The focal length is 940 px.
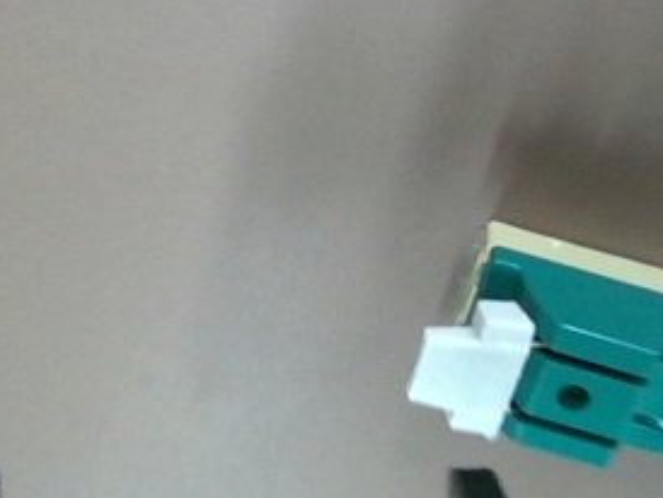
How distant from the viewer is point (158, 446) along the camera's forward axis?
347 millimetres

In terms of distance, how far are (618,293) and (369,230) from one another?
0.249ft

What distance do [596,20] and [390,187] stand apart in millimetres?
76

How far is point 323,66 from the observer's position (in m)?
0.27

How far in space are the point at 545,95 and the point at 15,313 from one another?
196 millimetres

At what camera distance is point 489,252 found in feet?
0.89

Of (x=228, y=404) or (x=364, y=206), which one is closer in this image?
(x=364, y=206)

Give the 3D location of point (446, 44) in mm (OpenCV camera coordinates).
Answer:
(32, -58, 263)

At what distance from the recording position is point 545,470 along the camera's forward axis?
1.063 ft

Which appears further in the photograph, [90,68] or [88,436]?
[88,436]

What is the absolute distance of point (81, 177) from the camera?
301 millimetres

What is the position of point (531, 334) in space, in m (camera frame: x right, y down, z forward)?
(0.051, 0.022, 0.245)

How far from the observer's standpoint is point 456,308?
30.1cm

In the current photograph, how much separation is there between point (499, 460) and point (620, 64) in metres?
0.14

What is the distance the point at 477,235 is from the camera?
0.29 m

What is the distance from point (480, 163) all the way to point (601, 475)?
11.8cm

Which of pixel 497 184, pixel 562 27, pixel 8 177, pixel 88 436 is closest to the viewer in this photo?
pixel 562 27

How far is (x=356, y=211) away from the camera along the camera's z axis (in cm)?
29.1

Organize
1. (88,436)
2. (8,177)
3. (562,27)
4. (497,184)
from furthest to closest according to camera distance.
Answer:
1. (88,436)
2. (8,177)
3. (497,184)
4. (562,27)

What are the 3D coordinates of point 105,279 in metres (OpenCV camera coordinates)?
(-0.077, 0.010, 0.317)

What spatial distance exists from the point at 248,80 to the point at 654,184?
122 mm

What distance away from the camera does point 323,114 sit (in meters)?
0.28

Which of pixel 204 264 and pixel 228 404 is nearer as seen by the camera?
pixel 204 264
